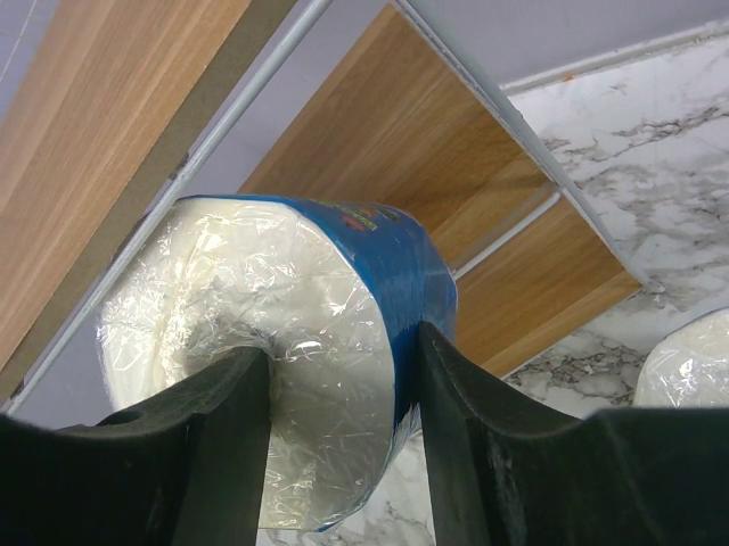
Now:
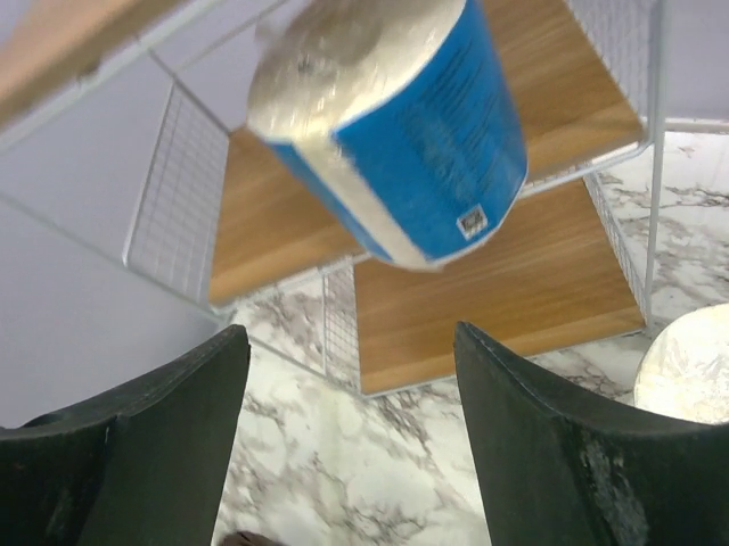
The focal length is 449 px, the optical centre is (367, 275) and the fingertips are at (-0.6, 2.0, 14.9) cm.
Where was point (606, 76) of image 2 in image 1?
[497, 127]
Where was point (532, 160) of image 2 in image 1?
[459, 239]
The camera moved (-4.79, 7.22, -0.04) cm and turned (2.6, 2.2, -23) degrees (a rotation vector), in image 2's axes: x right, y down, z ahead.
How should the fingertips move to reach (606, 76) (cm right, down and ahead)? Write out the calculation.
Match in image 1: (497, 127)
Lens distortion: small
Corrected for the turn = (497, 127) rotated by (-2.6, -2.2, 23) degrees = (520, 208)
Disparity in y = 208 − 76 = 132 px
Pixels from centre = 208 − 275 = -67 px
Depth = (focal length × move down − pixels from centre × move ahead) ÷ disparity = (449 × 7.22 − (-67) × (-0.04)) ÷ 132 = (3241.78 − 2.68) ÷ 132 = 3239.1 ÷ 132 = 24.5 cm
Right of the camera ≈ 13.2 cm
Down from the camera ≈ -11.0 cm
Offset = (right, down, depth) − fingertips = (13.2, -11.0, 24.5) − (-0.6, 2.0, 14.9) = (13.8, -13.0, 9.6) cm
If I closed now, would that point be between the fingertips? no
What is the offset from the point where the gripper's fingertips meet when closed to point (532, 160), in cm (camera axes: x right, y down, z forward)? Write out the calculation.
Match in image 1: (459, 239)
Lens distortion: small
Corrected for the turn = (459, 239) rotated by (-2.6, -2.2, 23) degrees = (444, 294)
Disparity in y = 294 − 160 = 134 px
Pixels from centre = 294 − 275 = 19 px
Depth = (focal length × move down − pixels from centre × move ahead) ÷ disparity = (449 × 7.22 − 19 × (-0.04)) ÷ 134 = (3241.78 − (-0.76)) ÷ 134 = 3242.54 ÷ 134 = 24.2 cm
Right of the camera = (x − centre x) × depth ÷ focal length = (532 − 367) × 24.2 ÷ 449 = 8.9 cm
Down from the camera = (y − centre y) × depth ÷ focal length = (160 − 275) × 24.2 ÷ 449 = -6.2 cm
Offset = (right, down, depth) − fingertips = (8.9, -6.2, 24.2) − (-0.6, 2.0, 14.9) = (9.5, -8.2, 9.3) cm
If I closed now, would that point be between the fingertips? no
